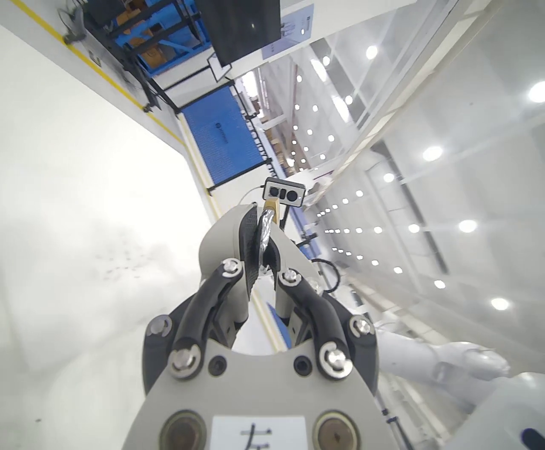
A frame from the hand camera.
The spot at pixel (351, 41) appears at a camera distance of 4.0 m.
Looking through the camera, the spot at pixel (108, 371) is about 0.2 m away.
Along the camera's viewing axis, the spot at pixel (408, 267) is 5.2 m out.
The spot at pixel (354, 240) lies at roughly 6.9 m from the camera.
